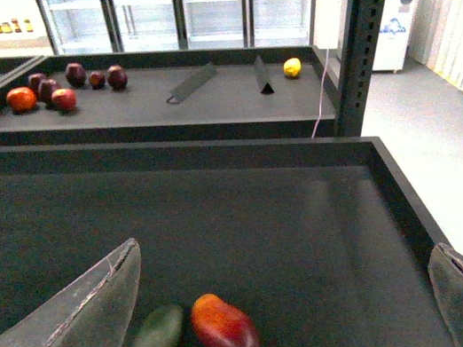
1. the mango relative to the jaws, all three axes please
left 48 mm, down 335 mm, forward 222 mm
